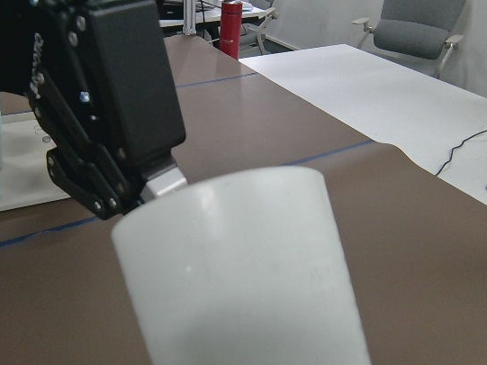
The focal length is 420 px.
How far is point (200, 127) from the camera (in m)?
0.835
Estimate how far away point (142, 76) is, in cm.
19.2
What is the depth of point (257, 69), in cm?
142.6
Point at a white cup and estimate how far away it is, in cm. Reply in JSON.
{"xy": [231, 260], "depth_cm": 15.1}
